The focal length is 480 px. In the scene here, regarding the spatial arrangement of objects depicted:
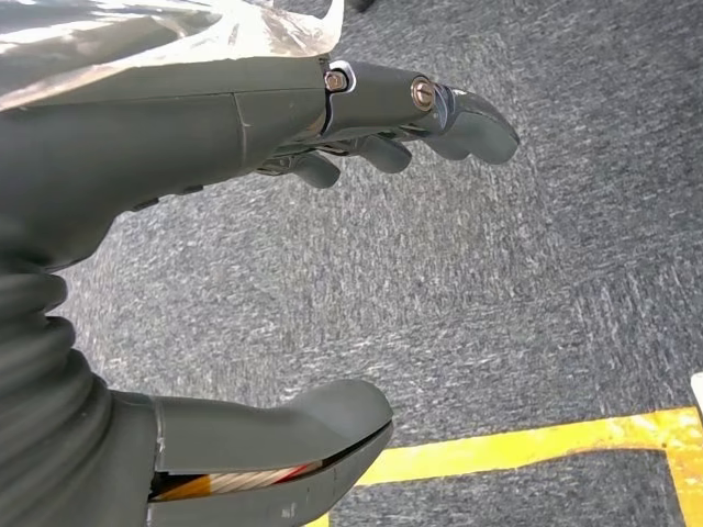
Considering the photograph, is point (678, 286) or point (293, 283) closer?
point (678, 286)

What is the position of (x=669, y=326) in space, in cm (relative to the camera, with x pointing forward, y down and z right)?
(52.7, 7.5, 37.4)

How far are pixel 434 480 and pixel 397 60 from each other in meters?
0.73

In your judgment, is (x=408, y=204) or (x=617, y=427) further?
(x=408, y=204)

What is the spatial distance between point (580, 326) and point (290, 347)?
425mm

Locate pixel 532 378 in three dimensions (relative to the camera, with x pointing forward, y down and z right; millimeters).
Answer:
(576, 143, 226)

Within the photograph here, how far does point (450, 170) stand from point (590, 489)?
47.9 centimetres

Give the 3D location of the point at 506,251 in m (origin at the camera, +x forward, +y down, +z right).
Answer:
(0.653, -0.016, 0.219)

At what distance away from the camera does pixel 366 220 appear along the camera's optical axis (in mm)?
784

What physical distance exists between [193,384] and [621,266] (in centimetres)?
67.9

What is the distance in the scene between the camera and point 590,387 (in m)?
0.54

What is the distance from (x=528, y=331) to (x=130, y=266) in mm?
797

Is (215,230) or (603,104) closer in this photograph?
(603,104)

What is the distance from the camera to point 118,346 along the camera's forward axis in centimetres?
92.7

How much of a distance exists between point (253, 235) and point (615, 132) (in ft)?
2.04

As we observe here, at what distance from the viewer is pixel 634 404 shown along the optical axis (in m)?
0.52

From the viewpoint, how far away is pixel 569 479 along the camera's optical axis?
518 millimetres

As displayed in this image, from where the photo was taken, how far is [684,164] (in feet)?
1.92

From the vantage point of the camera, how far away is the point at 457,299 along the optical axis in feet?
2.16

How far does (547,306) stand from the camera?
59.9cm

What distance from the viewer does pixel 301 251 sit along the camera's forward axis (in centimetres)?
81.9
